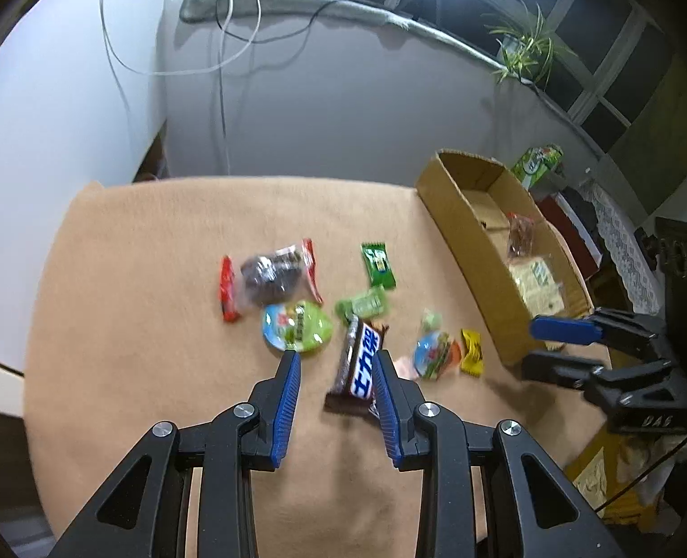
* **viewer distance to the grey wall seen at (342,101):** 57.3 cm
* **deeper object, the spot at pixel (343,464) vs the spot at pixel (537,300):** The spot at pixel (537,300)
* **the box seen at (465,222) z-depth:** 26.6 cm
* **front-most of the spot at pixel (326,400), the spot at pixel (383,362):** The spot at pixel (383,362)
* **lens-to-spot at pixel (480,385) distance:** 23.1 cm
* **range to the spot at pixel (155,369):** 16.1 cm
